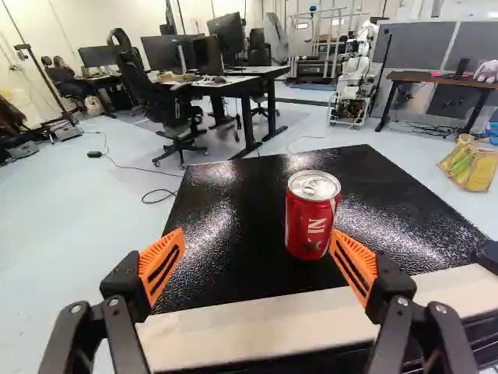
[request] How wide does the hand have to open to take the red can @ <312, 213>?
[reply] 5.3 cm
